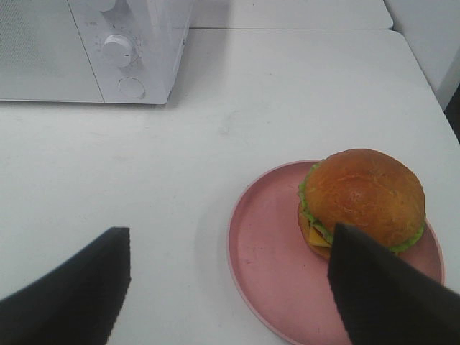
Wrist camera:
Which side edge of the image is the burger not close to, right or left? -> left
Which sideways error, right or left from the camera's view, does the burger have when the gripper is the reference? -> right
